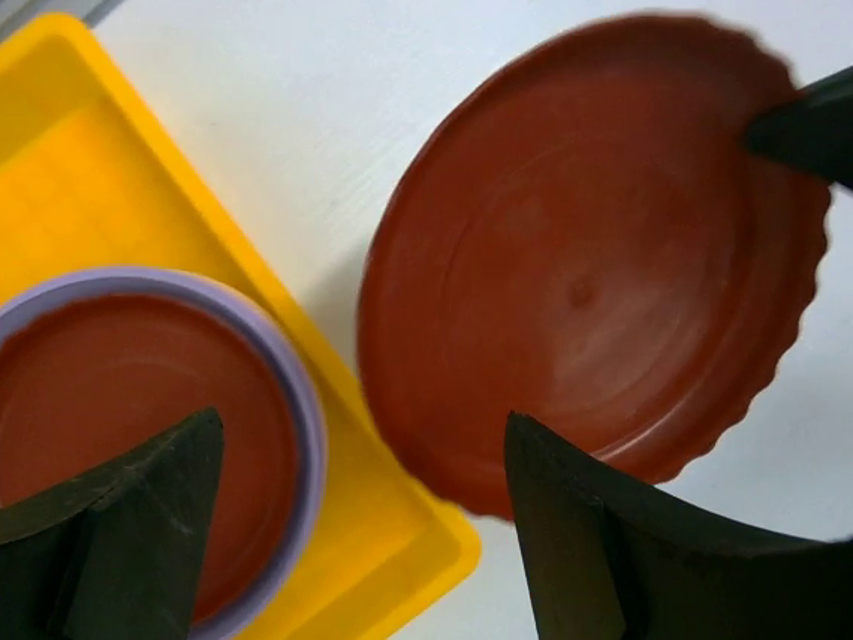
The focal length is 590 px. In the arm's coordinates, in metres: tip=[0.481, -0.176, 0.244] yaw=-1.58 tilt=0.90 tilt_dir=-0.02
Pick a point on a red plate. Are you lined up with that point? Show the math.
Red plate: at (590, 266)
Going straight down, the gripper lands at: (367, 415)
Offset right in the picture ~ 0.080 m
Offset up in the picture ~ 0.051 m
Picture right, in the arm's axes = (cos(yaw), sin(yaw)) = (cos(-1.58), sin(-1.58)) = (-0.009, -1.000)
Picture up, in the arm's axes = (-sin(yaw), cos(yaw)) = (1.000, -0.009)
Move = offset right * picture right + offset up * picture up = 0.080 * (-0.009, -1.000) + 0.051 * (1.000, -0.009) = (0.050, -0.080) m
Goal = tip + move = (0.481, -0.176) + (0.050, -0.080) = (0.531, -0.256) m
Distance to move = sqrt(0.050**2 + (-0.080)**2) = 0.094 m
Lined up (within 0.02 m)? 0.094 >= 0.02, so no
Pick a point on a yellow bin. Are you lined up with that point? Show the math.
Yellow bin: at (45, 174)
Going straight down, the gripper lands at: (367, 415)
Offset right in the picture ~ -0.200 m
Offset up in the picture ~ 0.135 m
Picture right, in the arm's axes = (cos(yaw), sin(yaw)) = (cos(-1.58), sin(-1.58)) = (-0.009, -1.000)
Picture up, in the arm's axes = (-sin(yaw), cos(yaw)) = (1.000, -0.009)
Move = offset right * picture right + offset up * picture up = -0.200 * (-0.009, -1.000) + 0.135 * (1.000, -0.009) = (0.137, 0.199) m
Goal = tip + move = (0.481, -0.176) + (0.137, 0.199) = (0.618, 0.023) m
Distance to move = sqrt(0.137**2 + 0.199**2) = 0.242 m
Lined up (within 0.02 m)? 0.242 >= 0.02, so no
